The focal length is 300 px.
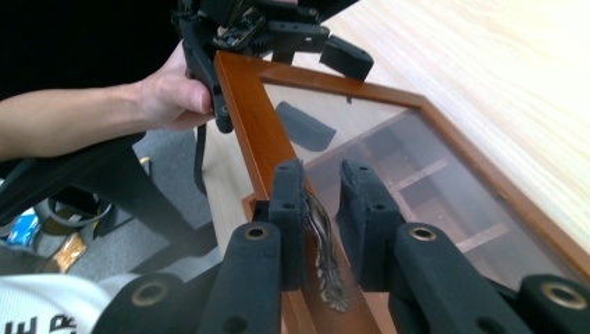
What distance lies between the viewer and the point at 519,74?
321 millimetres

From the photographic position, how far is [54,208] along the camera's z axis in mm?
1417

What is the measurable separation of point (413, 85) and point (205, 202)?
3.748 ft

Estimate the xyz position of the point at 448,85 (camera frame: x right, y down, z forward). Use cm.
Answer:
(17.8, -9.3, 34.7)

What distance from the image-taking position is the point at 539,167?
267mm

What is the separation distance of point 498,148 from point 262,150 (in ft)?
0.839

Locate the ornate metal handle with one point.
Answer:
[324, 258]

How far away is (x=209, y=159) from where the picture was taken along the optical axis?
1.400 ft

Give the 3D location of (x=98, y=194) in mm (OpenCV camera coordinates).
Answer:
(-293, 41, 449)

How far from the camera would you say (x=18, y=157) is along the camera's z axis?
375 mm

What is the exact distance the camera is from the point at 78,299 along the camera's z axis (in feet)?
1.140

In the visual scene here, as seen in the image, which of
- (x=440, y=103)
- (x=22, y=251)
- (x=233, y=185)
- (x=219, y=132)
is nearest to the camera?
(x=440, y=103)

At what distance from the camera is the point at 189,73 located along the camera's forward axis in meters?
0.220

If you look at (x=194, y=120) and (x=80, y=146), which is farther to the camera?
(x=80, y=146)

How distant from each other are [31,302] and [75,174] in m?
0.152

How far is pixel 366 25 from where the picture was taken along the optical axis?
0.458 metres

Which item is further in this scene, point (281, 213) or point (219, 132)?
point (219, 132)

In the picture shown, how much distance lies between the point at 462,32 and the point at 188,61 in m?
0.348
